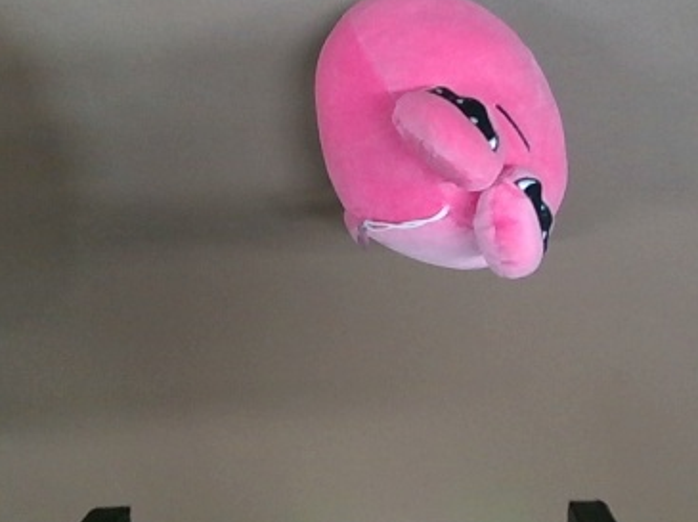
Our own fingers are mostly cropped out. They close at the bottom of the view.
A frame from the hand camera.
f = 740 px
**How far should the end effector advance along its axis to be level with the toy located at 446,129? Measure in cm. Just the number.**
19.6

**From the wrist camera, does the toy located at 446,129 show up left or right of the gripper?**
right

